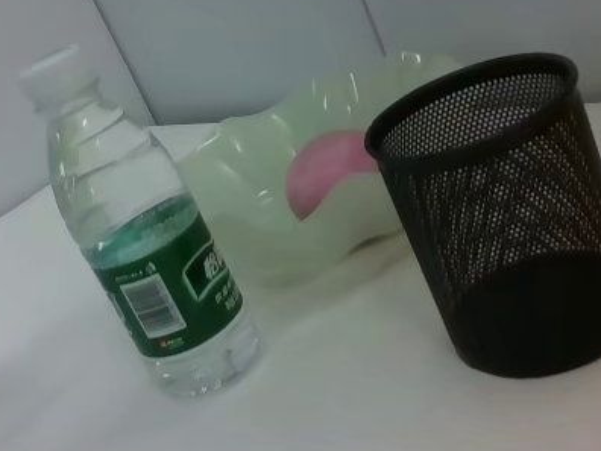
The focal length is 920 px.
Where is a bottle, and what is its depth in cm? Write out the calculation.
Pixel: (147, 252)
Edge pixels: (45, 59), (226, 385)
Apparent size = sqrt((226 - 45)^2 + (385 - 59)^2) = 373 px
Physical size: about 17.8 cm
Depth = focal length * physical size / apparent size = 920 * 17.8 / 373 = 43.9 cm
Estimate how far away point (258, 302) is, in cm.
51.9
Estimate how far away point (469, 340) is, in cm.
37.4
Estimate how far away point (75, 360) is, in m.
0.556
